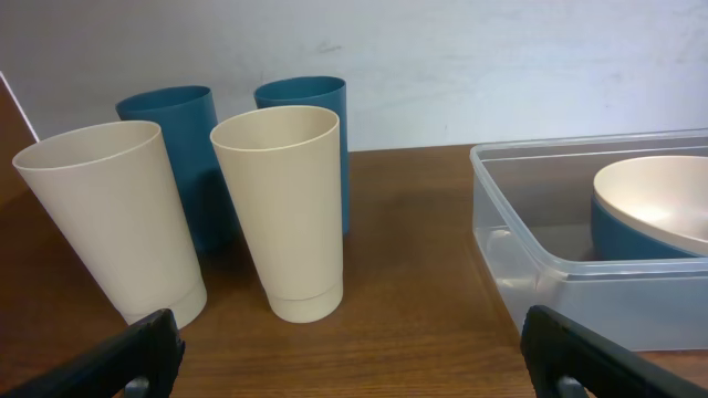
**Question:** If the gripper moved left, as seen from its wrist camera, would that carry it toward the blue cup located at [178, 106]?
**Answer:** yes

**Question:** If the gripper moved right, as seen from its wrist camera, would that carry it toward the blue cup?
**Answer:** no

